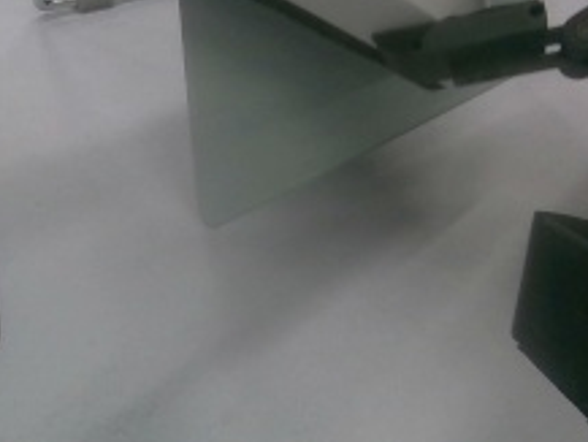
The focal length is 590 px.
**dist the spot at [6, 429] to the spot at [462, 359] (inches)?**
5.2

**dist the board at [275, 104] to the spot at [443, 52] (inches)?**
2.4

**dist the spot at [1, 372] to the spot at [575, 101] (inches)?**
12.0

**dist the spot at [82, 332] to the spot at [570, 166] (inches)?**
8.9

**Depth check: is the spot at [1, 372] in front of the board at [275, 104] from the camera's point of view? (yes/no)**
yes

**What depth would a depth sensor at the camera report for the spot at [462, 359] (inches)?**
7.6

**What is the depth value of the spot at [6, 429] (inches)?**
5.3

